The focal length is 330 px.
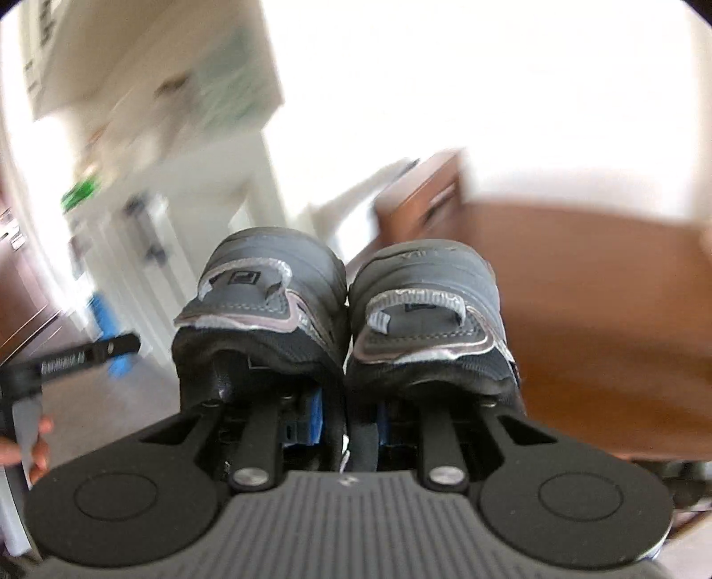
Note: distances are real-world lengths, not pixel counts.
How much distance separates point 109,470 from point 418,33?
0.685 metres

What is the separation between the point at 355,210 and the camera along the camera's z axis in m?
0.472

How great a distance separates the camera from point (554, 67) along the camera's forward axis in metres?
0.378

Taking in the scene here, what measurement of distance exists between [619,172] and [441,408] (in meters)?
0.618

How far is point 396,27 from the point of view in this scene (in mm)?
465

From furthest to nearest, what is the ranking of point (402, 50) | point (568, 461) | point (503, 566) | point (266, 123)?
point (402, 50) → point (266, 123) → point (568, 461) → point (503, 566)

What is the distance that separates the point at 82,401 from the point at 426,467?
197.8 centimetres

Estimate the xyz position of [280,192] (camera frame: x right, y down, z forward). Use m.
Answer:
(-0.076, -0.117, 0.346)

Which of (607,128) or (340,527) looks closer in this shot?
(340,527)

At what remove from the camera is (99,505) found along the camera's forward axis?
40 mm

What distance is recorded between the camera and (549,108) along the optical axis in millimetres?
428

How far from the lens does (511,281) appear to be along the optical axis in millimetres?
378

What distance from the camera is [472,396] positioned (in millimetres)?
84

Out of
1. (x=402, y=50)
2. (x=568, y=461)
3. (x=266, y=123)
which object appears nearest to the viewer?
(x=568, y=461)

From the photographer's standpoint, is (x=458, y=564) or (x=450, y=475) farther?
(x=450, y=475)

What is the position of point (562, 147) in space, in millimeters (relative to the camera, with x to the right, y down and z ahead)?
(372, -269, 455)

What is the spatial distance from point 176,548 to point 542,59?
665mm

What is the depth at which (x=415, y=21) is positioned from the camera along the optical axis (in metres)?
0.442

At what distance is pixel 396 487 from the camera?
0.179 ft

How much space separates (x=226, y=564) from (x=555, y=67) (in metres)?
0.661

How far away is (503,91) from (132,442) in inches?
25.33

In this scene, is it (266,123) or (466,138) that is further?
(466,138)

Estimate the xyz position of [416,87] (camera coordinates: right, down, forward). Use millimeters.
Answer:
(124, -399, 525)
